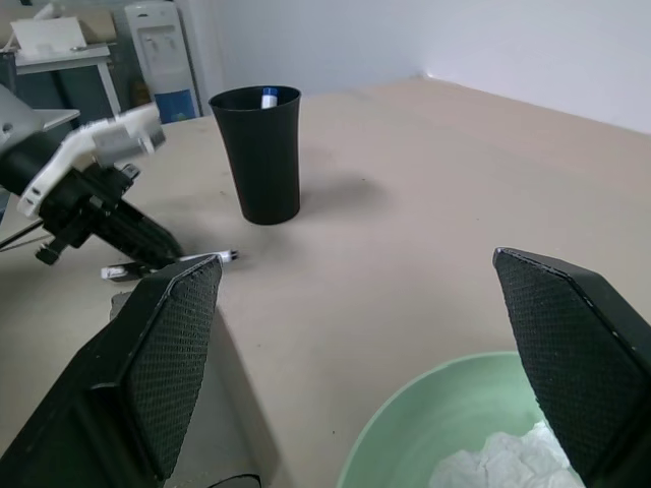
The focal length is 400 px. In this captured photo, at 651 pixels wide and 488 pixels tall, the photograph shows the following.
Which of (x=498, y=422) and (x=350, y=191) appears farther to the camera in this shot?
(x=350, y=191)

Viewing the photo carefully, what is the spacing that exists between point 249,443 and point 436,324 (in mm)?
138

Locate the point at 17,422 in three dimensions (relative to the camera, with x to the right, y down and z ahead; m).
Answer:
(-0.177, 0.105, 0.232)

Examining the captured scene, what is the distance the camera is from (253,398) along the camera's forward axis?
0.753 ft

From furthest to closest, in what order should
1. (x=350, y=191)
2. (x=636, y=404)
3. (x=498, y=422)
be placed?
(x=350, y=191) → (x=498, y=422) → (x=636, y=404)

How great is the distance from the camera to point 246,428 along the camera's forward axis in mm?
213

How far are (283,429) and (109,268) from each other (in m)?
0.21

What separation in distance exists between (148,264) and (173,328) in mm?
278

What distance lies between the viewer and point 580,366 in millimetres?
69

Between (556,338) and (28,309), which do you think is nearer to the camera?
(556,338)

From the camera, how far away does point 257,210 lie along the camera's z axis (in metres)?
0.39

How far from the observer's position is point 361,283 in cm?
31.0

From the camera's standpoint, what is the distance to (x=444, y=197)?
1.359 ft

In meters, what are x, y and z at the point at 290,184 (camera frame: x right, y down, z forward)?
(-0.029, -0.055, 0.379)

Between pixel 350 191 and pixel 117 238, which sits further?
pixel 350 191

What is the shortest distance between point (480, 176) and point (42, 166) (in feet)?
1.35

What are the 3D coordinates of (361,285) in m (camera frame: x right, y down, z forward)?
(0.031, 0.032, 0.309)

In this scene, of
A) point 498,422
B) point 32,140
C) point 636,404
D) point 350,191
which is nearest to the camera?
point 636,404

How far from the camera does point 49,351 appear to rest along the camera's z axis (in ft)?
0.90

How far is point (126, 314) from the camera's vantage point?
6.7cm

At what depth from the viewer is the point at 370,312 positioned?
28.3 centimetres

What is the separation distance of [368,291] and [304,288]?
0.05 metres

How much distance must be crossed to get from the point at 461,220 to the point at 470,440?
0.23m
